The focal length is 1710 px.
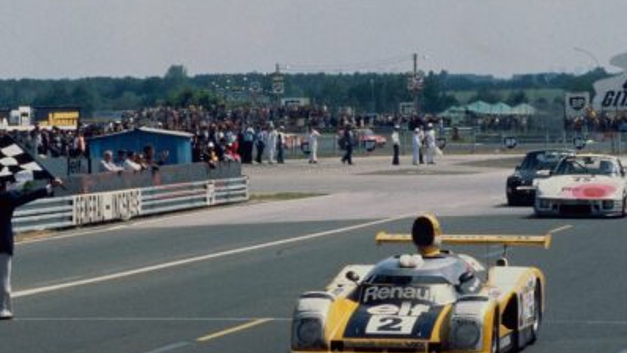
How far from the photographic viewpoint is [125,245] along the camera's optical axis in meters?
31.6

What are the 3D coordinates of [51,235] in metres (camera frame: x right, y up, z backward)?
(-5.37, -1.21, -34.84)

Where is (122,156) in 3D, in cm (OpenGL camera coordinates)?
(-496, 51, -4414)

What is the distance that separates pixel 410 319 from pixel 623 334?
3.12 metres

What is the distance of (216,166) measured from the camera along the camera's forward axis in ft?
151

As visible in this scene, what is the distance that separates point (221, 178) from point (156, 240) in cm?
1345

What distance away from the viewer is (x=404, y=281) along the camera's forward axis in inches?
613

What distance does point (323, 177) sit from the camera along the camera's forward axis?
61945mm

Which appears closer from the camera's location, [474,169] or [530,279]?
[530,279]

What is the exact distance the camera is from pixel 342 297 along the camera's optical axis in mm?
15779

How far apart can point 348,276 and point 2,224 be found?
15.6 feet

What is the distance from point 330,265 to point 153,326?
293 inches

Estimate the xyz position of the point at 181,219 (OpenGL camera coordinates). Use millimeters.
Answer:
(-3066, -1009, -39709)

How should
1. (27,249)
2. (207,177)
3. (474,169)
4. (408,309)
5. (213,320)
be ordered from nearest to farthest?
(408,309) < (213,320) < (27,249) < (207,177) < (474,169)

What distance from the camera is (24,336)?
17.9 meters

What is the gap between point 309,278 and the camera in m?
23.7

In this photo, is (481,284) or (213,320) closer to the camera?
(481,284)

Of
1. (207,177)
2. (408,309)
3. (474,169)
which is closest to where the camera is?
(408,309)

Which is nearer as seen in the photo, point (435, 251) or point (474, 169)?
point (435, 251)

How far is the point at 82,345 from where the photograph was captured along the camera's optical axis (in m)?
17.0

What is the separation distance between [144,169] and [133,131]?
1109cm

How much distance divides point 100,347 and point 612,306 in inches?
250

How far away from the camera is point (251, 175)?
64228mm
